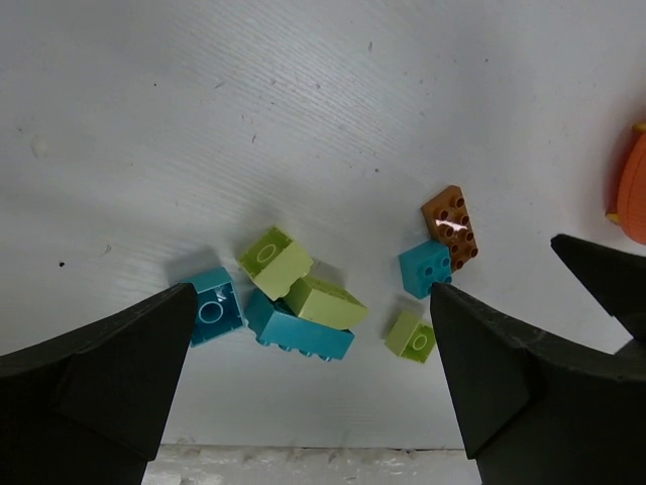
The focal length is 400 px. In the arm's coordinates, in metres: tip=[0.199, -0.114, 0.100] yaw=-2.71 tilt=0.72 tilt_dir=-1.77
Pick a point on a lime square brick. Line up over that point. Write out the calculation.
Lime square brick: pixel (277, 260)
Spot straight below the gripper: (241, 230)
Error right in the picture ~ 0.010 m
Error up in the picture ~ -0.010 m
Picture right, in the arm's axes = (cos(yaw), sin(yaw)) = (cos(-2.71), sin(-2.71)) = (-0.908, -0.418)
Picture up, in the arm's axes = (-sin(yaw), cos(yaw)) = (0.418, -0.908)
Move = error right * picture right + error up * picture up = 0.010 * (-0.908, -0.418) + (-0.010) * (0.418, -0.908) = (-0.013, 0.005) m
New position = tip + move = (0.199, -0.114) + (-0.013, 0.005) = (0.186, -0.109) m
Distance to move = sqrt((-0.013)**2 + 0.005**2) = 0.014 m
Lined up to begin with (within 0.02 m)? 0.014 < 0.02, so yes
